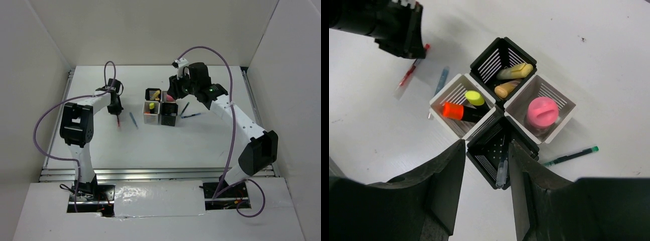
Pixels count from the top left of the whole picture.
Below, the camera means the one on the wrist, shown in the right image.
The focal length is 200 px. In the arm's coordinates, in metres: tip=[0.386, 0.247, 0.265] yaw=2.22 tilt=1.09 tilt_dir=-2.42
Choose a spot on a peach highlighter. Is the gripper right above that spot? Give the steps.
Peach highlighter: at (507, 89)
Where the gripper would land: (508, 155)
Gap right in the picture ≈ 0.006 m
Gap up in the picture ≈ 0.097 m
Picture right, in the arm's axes = (cos(yaw), sin(yaw)) = (cos(2.22), sin(2.22)) = (-0.605, 0.797)
Picture up, in the arm's axes = (-sin(yaw), cos(yaw)) = (-0.797, -0.605)
Move = gap right × picture right + gap up × picture up = 0.006 × (-0.605, 0.797) + 0.097 × (-0.797, -0.605) = (-0.081, -0.054) m
Goal = tip + move = (0.386, 0.247) + (-0.081, -0.054) = (0.305, 0.193) m
Distance to move = √((-0.081)² + (-0.054)²) = 0.097 m
Lined up (within 0.02 m)? 0.097 ≥ 0.02, so no
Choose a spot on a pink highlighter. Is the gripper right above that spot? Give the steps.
Pink highlighter: at (543, 112)
Where the gripper would land: (508, 155)
Gap right in the picture ≈ 0.056 m
Gap up in the picture ≈ 0.052 m
Picture right, in the arm's axes = (cos(yaw), sin(yaw)) = (cos(2.22), sin(2.22)) = (-0.605, 0.797)
Picture up, in the arm's axes = (-sin(yaw), cos(yaw)) = (-0.797, -0.605)
Move = gap right × picture right + gap up × picture up = 0.056 × (-0.605, 0.797) + 0.052 × (-0.797, -0.605) = (-0.075, 0.013) m
Goal = tip + move = (0.386, 0.247) + (-0.075, 0.013) = (0.311, 0.260) m
Distance to move = √((-0.075)² + 0.013²) = 0.076 m
Lined up (within 0.02 m)? 0.076 ≥ 0.02, so no
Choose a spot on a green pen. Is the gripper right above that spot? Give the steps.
Green pen: at (570, 156)
Where the gripper would land: (508, 155)
Gap right in the picture ≈ 0.117 m
Gap up in the picture ≈ -0.002 m
Picture right, in the arm's axes = (cos(yaw), sin(yaw)) = (cos(2.22), sin(2.22)) = (-0.605, 0.797)
Picture up, in the arm's axes = (-sin(yaw), cos(yaw)) = (-0.797, -0.605)
Move = gap right × picture right + gap up × picture up = 0.117 × (-0.605, 0.797) + (-0.002) × (-0.797, -0.605) = (-0.069, 0.094) m
Goal = tip + move = (0.386, 0.247) + (-0.069, 0.094) = (0.317, 0.341) m
Distance to move = √((-0.069)² + 0.094²) = 0.117 m
Lined up (within 0.02 m)? 0.117 ≥ 0.02, so no
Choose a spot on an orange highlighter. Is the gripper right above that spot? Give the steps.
Orange highlighter: at (451, 110)
Where the gripper would land: (508, 155)
Gap right in the picture ≈ -0.090 m
Gap up in the picture ≈ 0.071 m
Picture right, in the arm's axes = (cos(yaw), sin(yaw)) = (cos(2.22), sin(2.22)) = (-0.605, 0.797)
Picture up, in the arm's axes = (-sin(yaw), cos(yaw)) = (-0.797, -0.605)
Move = gap right × picture right + gap up × picture up = -0.090 × (-0.605, 0.797) + 0.071 × (-0.797, -0.605) = (-0.002, -0.115) m
Goal = tip + move = (0.386, 0.247) + (-0.002, -0.115) = (0.384, 0.132) m
Distance to move = √((-0.002)² + (-0.115)²) = 0.115 m
Lined up (within 0.02 m)? 0.115 ≥ 0.02, so no
